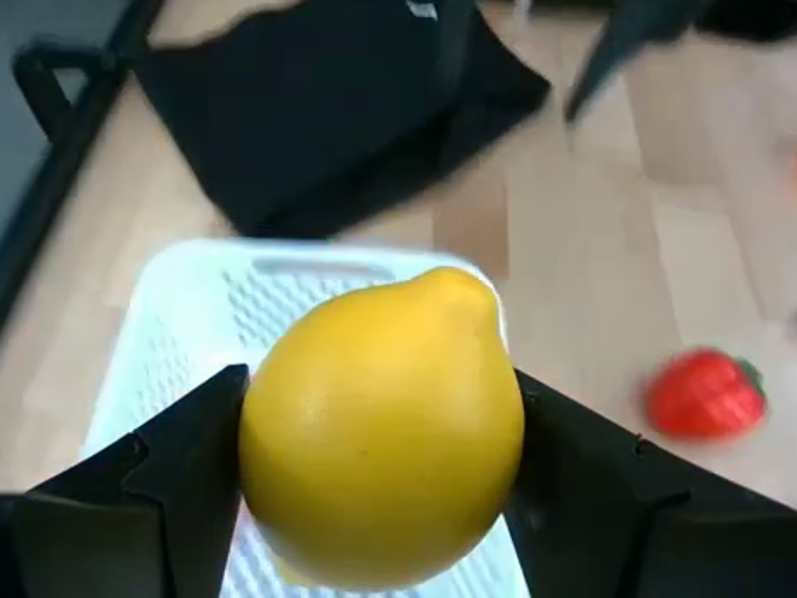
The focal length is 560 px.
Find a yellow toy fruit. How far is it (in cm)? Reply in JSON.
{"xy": [384, 417], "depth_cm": 7.4}
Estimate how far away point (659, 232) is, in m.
0.34
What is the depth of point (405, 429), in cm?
7.4
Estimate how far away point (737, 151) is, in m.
0.38
